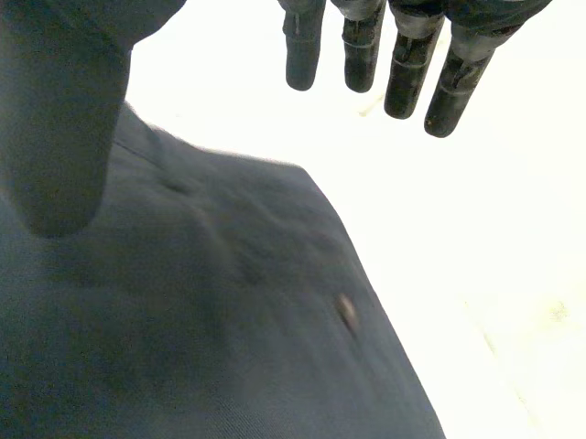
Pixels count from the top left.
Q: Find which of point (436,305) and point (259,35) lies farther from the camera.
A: point (259,35)
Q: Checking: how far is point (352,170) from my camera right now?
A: 63.6 centimetres
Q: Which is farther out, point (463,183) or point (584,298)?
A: point (463,183)
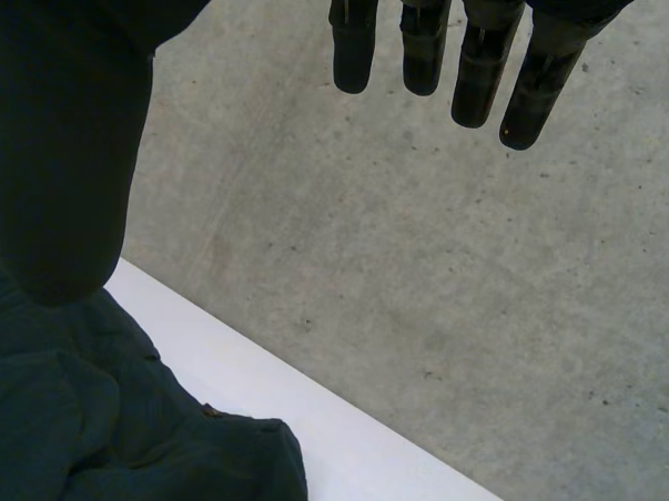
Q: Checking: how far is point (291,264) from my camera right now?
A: 69.2 centimetres
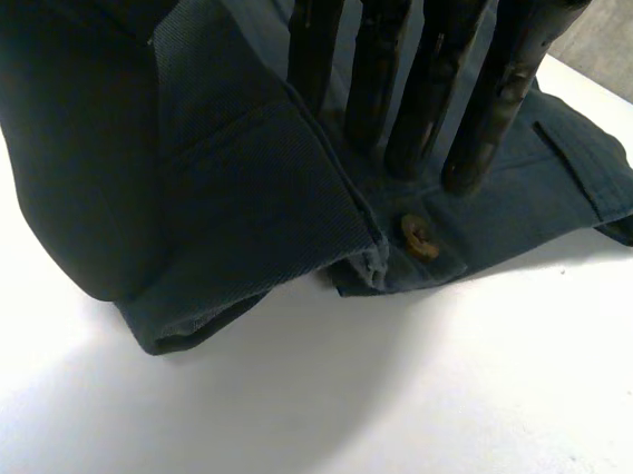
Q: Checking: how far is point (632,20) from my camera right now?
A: 55.4 centimetres
